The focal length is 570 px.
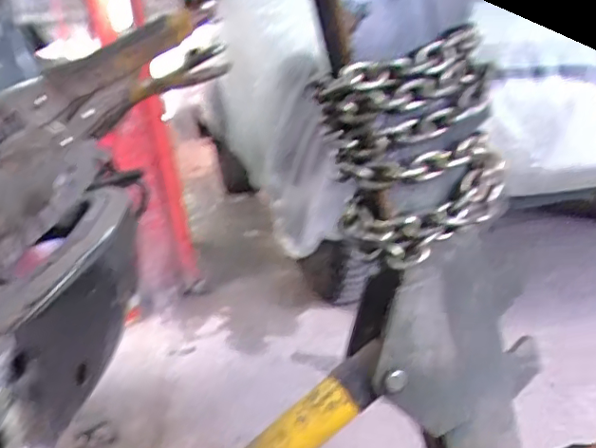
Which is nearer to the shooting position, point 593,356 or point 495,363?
point 495,363

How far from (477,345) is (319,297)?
1427mm

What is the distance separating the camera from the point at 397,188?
616mm

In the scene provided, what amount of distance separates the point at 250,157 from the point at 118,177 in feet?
6.278

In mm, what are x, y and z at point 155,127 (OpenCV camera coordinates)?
(-533, -359, 2135)

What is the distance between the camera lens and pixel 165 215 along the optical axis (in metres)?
2.255

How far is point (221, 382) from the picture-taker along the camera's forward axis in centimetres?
170.9

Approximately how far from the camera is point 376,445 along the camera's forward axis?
3.969 ft

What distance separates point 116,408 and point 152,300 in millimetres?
800

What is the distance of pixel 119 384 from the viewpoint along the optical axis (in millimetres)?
1572

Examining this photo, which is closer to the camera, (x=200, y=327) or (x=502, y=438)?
(x=502, y=438)

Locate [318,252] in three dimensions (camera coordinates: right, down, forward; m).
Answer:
(0.070, 0.099, 1.959)

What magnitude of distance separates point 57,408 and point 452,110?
0.486 m

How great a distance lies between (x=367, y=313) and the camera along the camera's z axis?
680 millimetres

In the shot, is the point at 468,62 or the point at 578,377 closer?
the point at 468,62

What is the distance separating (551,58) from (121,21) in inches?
58.68

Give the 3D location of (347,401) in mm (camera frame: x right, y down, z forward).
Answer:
(56, 201, 646)

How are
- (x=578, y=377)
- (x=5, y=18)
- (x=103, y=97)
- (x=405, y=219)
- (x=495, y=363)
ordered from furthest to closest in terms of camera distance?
(x=578, y=377)
(x=5, y=18)
(x=495, y=363)
(x=405, y=219)
(x=103, y=97)

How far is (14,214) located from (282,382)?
1.342 meters

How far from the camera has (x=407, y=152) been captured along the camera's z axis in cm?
62.0

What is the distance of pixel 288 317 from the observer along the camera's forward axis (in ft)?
7.247

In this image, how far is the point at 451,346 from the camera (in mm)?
679

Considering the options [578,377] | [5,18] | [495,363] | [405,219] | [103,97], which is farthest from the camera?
[578,377]
